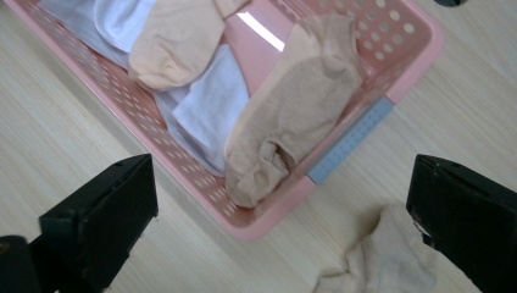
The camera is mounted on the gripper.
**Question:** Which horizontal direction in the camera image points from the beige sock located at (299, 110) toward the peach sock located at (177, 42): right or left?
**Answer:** left

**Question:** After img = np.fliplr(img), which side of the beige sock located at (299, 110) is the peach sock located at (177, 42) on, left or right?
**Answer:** right

